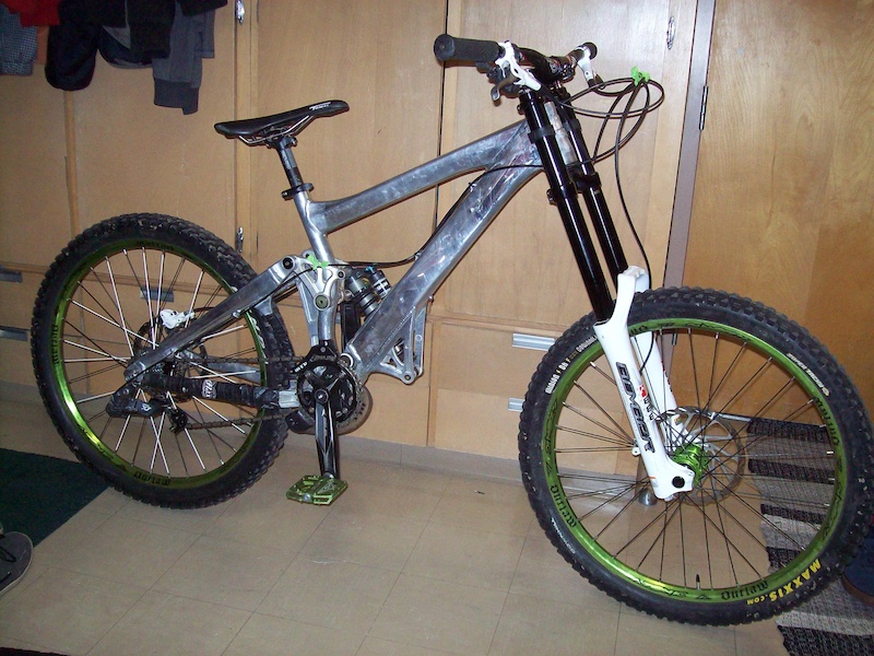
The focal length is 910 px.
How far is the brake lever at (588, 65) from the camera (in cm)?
186.7
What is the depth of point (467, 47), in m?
1.363
